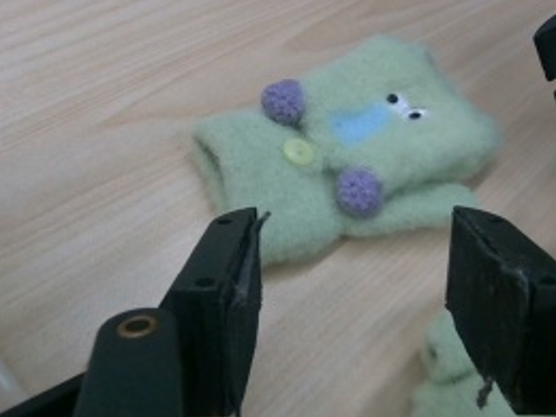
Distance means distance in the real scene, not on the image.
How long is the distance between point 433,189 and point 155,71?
118 mm

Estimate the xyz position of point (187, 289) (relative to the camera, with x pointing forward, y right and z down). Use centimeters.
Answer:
(6.9, -1.3, 1.2)

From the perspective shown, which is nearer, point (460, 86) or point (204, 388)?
point (204, 388)

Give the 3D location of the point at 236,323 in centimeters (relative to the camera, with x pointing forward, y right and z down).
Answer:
(7.3, -0.6, 1.8)

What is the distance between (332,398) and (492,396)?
4.5 cm

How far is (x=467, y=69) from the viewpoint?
0.713ft

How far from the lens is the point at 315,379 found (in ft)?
0.455

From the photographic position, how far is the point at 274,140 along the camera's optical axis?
156 millimetres

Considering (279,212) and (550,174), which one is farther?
(550,174)

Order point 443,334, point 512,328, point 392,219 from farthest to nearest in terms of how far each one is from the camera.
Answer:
point 392,219
point 443,334
point 512,328

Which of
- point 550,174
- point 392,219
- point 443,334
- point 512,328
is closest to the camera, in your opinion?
point 512,328

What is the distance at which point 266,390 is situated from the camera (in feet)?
0.445

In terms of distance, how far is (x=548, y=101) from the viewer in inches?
8.42

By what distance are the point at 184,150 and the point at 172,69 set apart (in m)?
0.041

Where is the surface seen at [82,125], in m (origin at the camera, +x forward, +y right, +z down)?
(0.172, -0.070, -0.030)

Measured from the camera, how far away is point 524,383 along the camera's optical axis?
0.217ft

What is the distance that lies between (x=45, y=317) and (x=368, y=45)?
147 millimetres

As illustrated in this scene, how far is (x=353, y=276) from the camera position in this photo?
157 millimetres

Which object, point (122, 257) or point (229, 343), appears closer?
point (229, 343)

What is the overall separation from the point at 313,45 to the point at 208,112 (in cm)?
6.2

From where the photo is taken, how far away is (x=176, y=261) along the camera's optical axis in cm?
15.2

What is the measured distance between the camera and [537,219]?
0.179 meters

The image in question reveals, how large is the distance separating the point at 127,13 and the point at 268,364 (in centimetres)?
15.7
